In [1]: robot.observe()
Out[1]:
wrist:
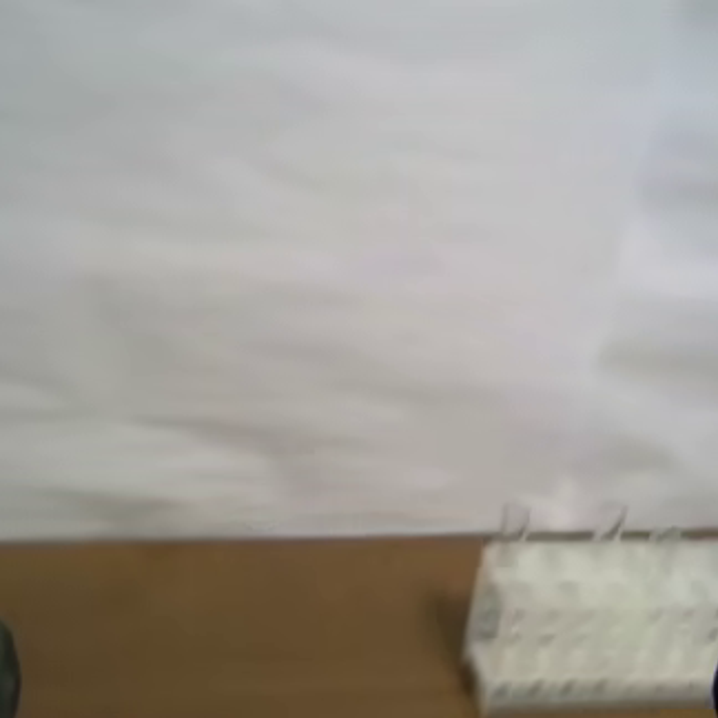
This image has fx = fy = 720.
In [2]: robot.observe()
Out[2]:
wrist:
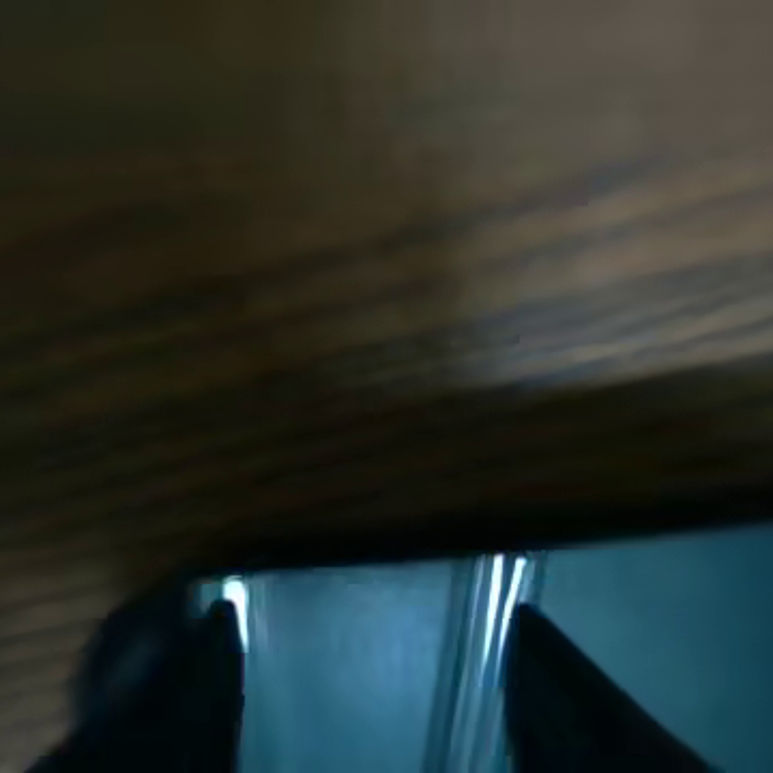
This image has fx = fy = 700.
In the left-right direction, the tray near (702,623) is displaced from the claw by 2.9 in to the right.
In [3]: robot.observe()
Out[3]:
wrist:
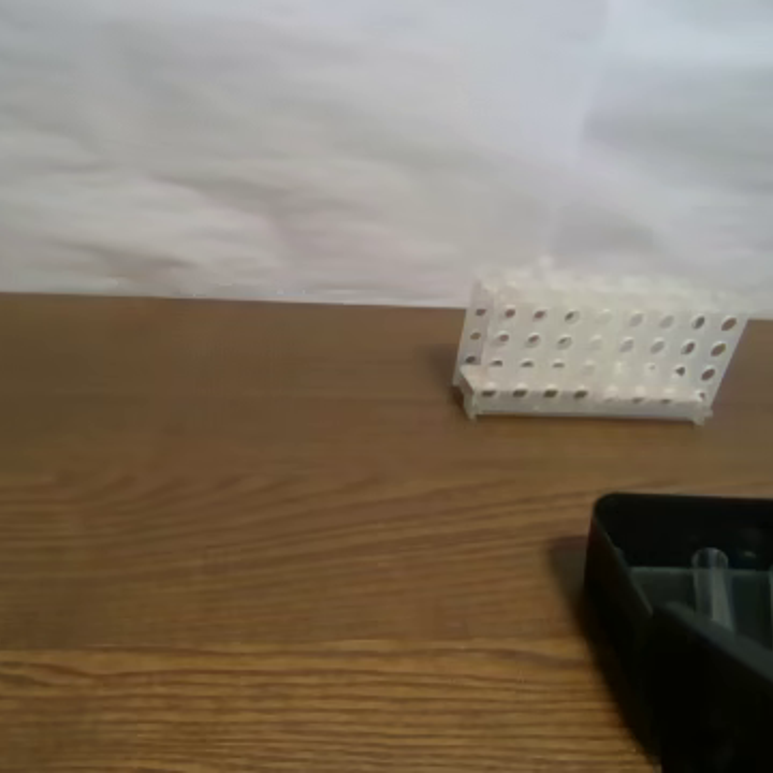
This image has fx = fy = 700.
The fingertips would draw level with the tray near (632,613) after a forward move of 6.3 in.
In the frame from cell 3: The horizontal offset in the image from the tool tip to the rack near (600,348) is 7.3 in to the right.
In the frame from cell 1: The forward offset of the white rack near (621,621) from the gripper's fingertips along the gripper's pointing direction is 10.4 in.
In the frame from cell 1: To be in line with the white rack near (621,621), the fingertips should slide 5.5 in to the right.
